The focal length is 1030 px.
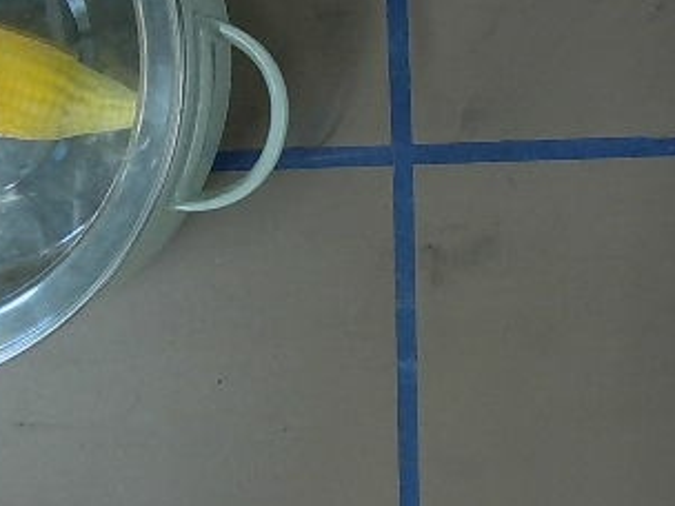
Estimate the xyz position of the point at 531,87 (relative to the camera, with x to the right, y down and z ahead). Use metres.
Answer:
(0.093, -0.079, 0.485)

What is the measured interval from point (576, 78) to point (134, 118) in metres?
0.23

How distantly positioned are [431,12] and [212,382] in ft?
0.69

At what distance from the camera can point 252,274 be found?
0.50 metres

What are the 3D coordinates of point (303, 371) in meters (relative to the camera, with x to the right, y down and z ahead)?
(-0.017, 0.058, 0.512)

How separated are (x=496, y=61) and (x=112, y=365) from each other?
0.24 metres

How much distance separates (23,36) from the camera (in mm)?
386

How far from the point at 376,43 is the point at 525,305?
14.6cm

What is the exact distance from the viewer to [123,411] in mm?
518

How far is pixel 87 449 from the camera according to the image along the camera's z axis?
0.52 metres

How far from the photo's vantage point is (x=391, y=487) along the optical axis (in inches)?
20.57

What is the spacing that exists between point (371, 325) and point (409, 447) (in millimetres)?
64

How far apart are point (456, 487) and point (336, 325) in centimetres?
10.1

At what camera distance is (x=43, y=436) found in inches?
20.50

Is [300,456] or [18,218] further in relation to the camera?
[300,456]

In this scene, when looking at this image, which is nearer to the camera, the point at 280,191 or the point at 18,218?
the point at 18,218

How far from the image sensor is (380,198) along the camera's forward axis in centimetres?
49.6

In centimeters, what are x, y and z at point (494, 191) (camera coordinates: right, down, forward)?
(7.5, -2.9, 49.4)

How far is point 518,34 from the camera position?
480 mm

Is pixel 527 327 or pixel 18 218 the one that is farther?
pixel 527 327

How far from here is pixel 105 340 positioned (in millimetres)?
511
